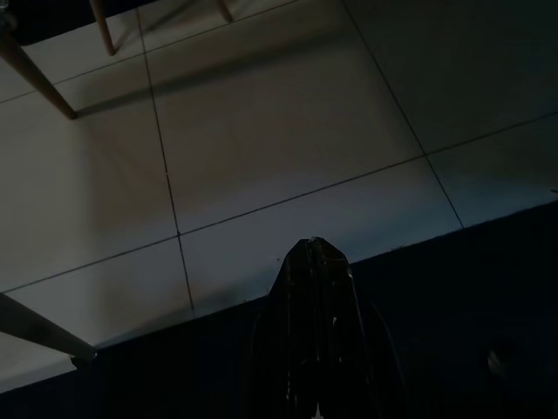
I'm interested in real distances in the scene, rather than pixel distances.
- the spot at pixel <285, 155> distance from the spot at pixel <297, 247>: 757 mm.
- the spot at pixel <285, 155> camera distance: 848 mm.
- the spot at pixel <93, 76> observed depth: 989 mm.
